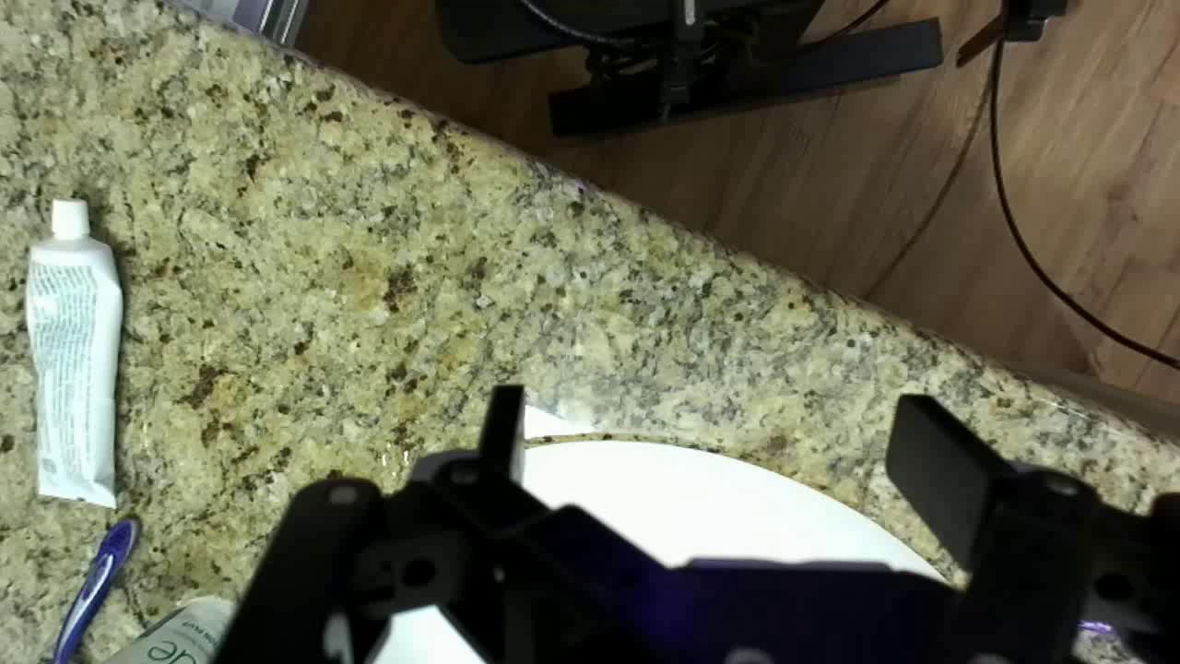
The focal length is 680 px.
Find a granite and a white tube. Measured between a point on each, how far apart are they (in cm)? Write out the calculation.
Granite: at (374, 268), depth ≈ 36.4 cm
White tube: at (71, 293), depth ≈ 36.8 cm
Gap in the image plane ≈ 16.6 cm
Depth gap = 36.8 - 36.4 = 0.4 cm
Distance = √(gap in the image plane² + depth gap²) = √(16.6² + 0.4²) = 16.6 cm
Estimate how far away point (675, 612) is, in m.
0.076
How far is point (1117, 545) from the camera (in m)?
0.111
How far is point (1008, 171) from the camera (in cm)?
113.0
